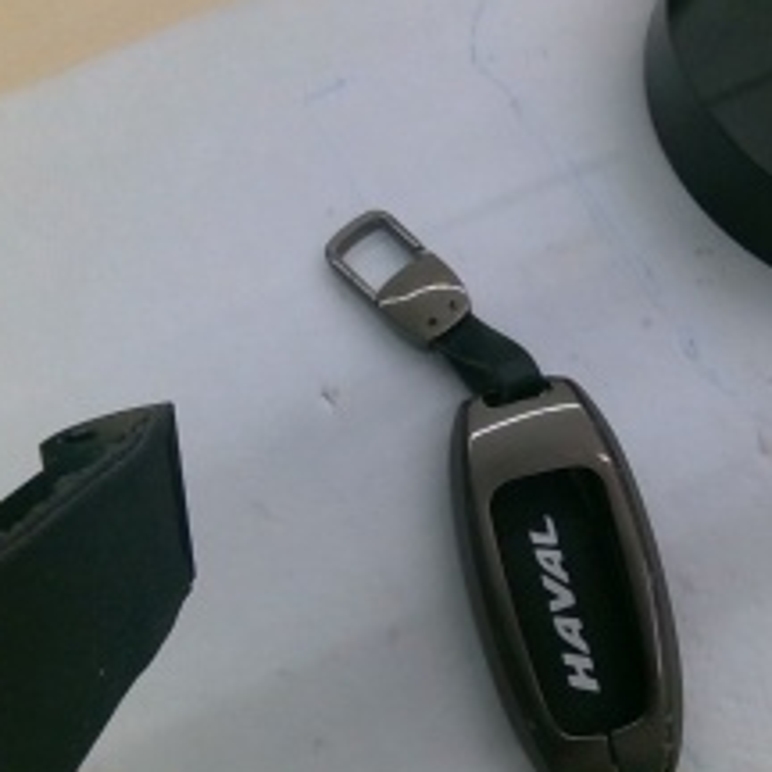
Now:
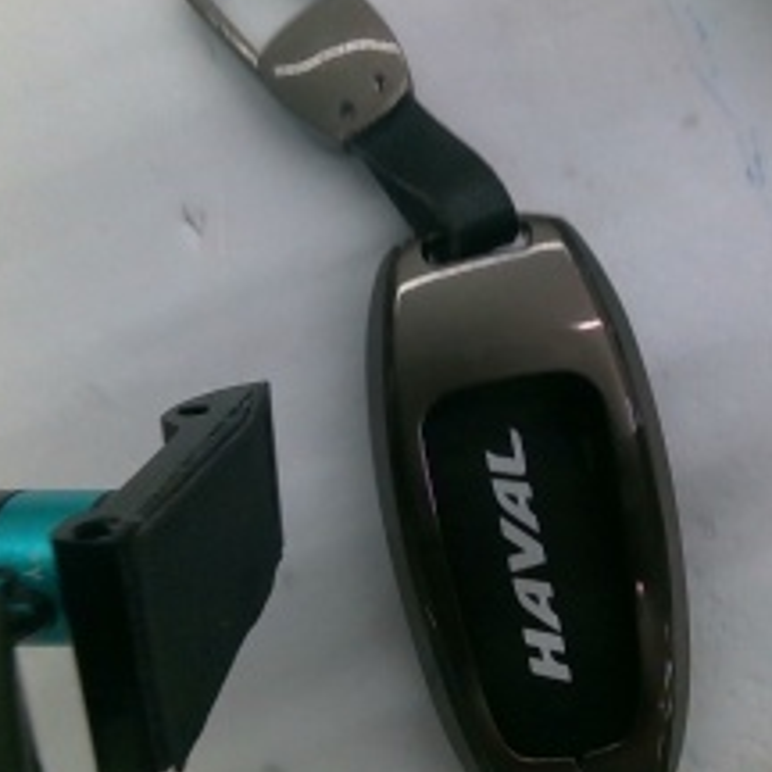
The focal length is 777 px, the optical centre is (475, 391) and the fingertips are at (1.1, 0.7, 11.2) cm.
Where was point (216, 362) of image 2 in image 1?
[345, 486]
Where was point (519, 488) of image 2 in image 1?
[553, 554]
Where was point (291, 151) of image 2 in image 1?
[393, 352]
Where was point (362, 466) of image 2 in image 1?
[446, 548]
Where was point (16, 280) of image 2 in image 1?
[211, 438]
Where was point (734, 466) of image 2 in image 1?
[700, 542]
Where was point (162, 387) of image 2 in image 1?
[308, 504]
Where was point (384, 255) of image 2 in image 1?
[457, 408]
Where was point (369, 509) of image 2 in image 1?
[452, 576]
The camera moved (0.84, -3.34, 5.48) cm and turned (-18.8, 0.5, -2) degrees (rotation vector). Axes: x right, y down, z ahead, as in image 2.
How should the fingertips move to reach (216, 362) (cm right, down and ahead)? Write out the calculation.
Same point in image 1: (345, 486)
Lens distortion: small
With the camera's turn undone = (345, 486) rotated by (18.8, -0.5, 2) degrees = (337, 223)
Shift in y = 223 - 362 = -139 px
Pixels from centre = 223 - 391 = -168 px
Depth = (focal length * move down - pixels from centre * move ahead) / shift = (777 * (-3.34) - (-168) * 5.48) / (-139) = (-2595.18 - (-920.64)) / (-139) = -1674.54 / (-139) = 12.0 cm
Right of the camera = (x - centre x) * depth / focal length = (216 - 475) * 12.0 / 777 = -4.0 cm
Down from the camera = (y - centre y) * depth / focal length = (362 - 391) * 12.0 / 777 = -0.4 cm
From the fingertips = (right, down, depth) - fingertips = (-4.0, -0.4, 12.0) - (1.1, 0.7, 11.2) = (-5.1, -1.1, 0.8) cm
Between the fingers? no
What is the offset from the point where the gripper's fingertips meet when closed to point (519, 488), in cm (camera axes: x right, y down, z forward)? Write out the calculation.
Same point in image 1: (553, 554)
Lens distortion: small
With the camera's turn undone = (553, 554) rotated by (18.8, -0.5, 2) degrees = (544, 299)
Shift in y = 299 - 488 = -189 px
Pixels from centre = 299 - 391 = -92 px
Depth = (focal length * move down - pixels from centre * move ahead) / shift = (777 * (-3.34) - (-92) * 5.48) / (-189) = (-2595.18 - (-504.16)) / (-189) = -2091.02 / (-189) = 11.1 cm
Right of the camera = (x - centre x) * depth / focal length = (519 - 475) * 11.1 / 777 = 0.6 cm
Down from the camera = (y - centre y) * depth / focal length = (488 - 391) * 11.1 / 777 = 1.4 cm
From the fingertips = (right, down, depth) - fingertips = (0.6, 1.4, 11.1) - (1.1, 0.7, 11.2) = (-0.5, 0.7, -0.1) cm
Between the fingers? yes
